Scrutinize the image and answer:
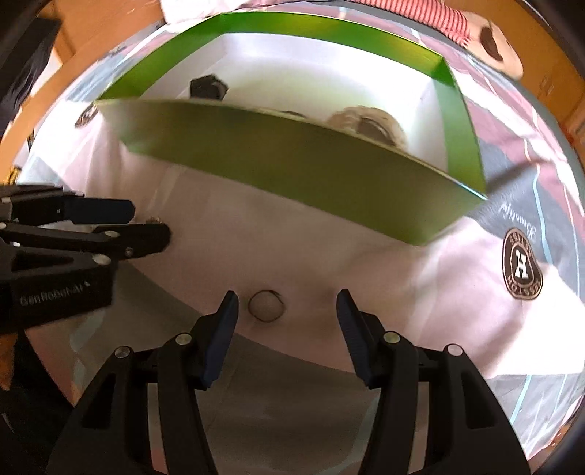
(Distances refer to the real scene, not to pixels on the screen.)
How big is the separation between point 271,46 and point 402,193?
258 mm

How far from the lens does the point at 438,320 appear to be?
12.4cm

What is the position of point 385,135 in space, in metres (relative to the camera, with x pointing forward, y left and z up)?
(0.133, -0.067, 0.071)

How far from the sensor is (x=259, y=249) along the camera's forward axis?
0.141 meters

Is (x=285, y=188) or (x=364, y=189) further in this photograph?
(x=285, y=188)

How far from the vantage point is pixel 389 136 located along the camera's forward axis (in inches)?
5.19

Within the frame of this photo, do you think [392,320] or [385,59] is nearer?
[392,320]

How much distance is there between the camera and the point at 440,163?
0.131 m

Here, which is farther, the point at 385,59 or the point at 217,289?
the point at 385,59

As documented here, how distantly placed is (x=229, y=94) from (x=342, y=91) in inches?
4.73

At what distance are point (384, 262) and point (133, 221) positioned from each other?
0.614ft

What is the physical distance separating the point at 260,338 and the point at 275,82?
9.45 inches

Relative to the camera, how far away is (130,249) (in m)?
0.092

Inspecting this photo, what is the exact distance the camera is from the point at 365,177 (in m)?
0.100

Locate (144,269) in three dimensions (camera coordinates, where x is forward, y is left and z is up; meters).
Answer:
(0.135, 0.101, -0.021)

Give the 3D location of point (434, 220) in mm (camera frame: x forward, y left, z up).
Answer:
(103, -79, 10)

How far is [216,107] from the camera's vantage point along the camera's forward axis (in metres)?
0.090

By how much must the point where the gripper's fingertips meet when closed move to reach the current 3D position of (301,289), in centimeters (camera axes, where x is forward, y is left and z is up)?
(0.3, -0.6, 0.6)

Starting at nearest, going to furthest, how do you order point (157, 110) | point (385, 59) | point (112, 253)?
point (112, 253), point (157, 110), point (385, 59)

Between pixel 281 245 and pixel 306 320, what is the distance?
4.9cm

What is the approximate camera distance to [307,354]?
0.392ft

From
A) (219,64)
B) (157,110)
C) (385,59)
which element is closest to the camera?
(157,110)

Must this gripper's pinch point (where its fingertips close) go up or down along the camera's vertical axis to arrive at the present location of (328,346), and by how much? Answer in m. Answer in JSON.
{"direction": "down", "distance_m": 0.027}

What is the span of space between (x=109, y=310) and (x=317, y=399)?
0.518ft

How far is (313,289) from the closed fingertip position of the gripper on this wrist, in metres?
0.016

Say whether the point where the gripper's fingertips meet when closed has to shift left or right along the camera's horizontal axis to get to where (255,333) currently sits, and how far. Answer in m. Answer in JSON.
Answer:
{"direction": "left", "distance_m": 0.020}

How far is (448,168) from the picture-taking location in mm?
118
